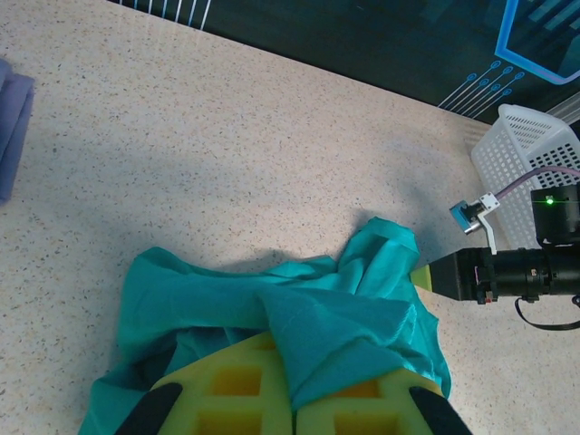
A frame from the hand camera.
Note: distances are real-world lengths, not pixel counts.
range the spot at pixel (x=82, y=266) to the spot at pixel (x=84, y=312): 4 centimetres
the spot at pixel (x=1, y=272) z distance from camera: 29 centimetres
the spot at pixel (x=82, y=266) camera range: 32 centimetres
